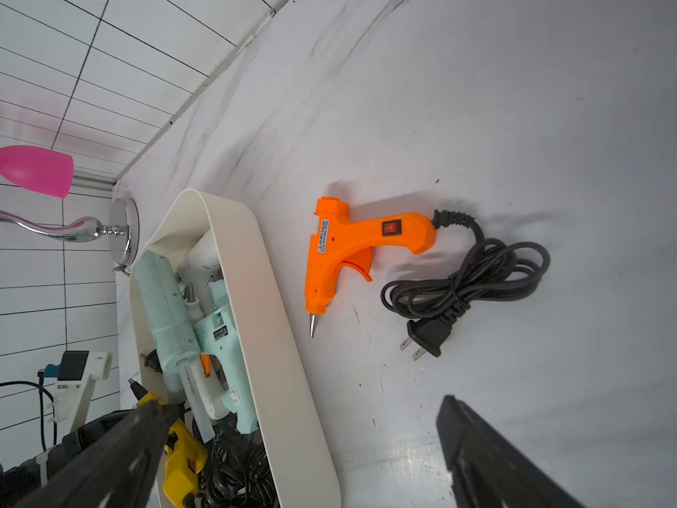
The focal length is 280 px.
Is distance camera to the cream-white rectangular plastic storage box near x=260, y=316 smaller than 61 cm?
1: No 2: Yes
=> 2: Yes
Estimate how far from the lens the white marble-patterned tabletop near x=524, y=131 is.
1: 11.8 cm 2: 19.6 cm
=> 2: 19.6 cm
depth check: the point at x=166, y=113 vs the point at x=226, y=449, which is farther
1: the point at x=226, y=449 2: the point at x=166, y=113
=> 2: the point at x=166, y=113
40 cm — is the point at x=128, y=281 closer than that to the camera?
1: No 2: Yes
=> 1: No
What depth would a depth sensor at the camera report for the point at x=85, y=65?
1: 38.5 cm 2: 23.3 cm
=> 1: 38.5 cm
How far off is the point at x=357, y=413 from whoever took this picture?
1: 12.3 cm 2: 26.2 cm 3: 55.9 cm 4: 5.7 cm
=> 2: 26.2 cm
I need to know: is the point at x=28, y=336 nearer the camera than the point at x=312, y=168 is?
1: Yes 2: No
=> 2: No
